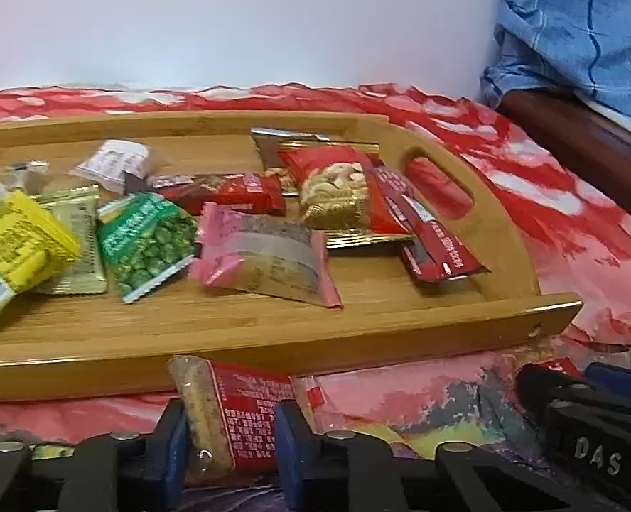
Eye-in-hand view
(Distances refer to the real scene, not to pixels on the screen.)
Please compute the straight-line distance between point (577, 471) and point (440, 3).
687 millimeters.
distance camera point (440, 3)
678 millimeters.
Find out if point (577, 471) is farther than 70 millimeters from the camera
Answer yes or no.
Yes.
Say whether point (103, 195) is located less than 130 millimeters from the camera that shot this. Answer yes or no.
No.
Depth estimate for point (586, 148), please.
554 millimeters.
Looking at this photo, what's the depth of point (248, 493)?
165 millimeters.
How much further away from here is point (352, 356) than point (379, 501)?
134 millimeters.
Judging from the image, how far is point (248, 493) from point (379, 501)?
103 millimeters.
